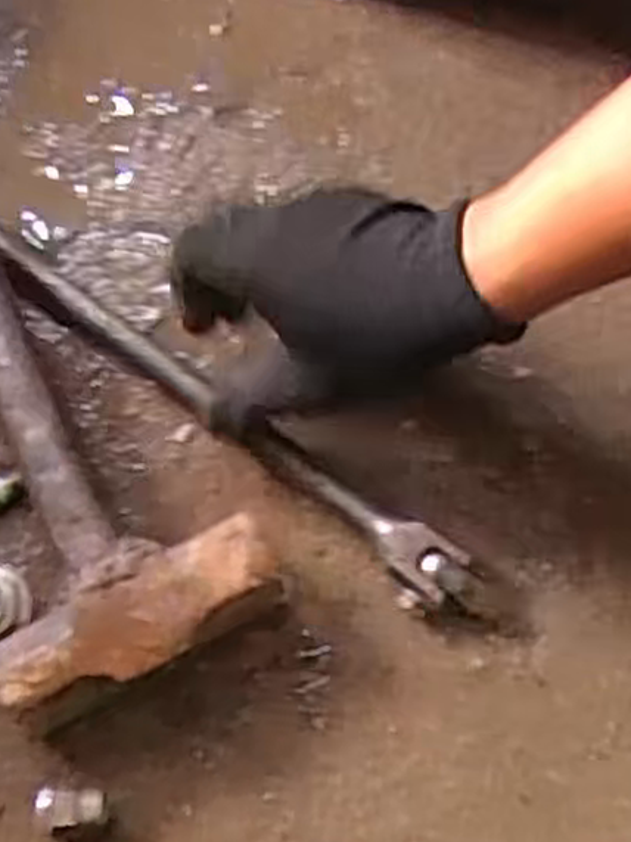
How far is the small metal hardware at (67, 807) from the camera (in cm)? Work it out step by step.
Edges: (33, 810), (110, 810)
Actual span ≈ 3.2 cm
Span in the image = 110 - 33 = 77 px
Focal length ≈ 1150 px
Distance = focal length × actual span / span in the image = 1150 × 3.2 / 77 = 47.8 cm
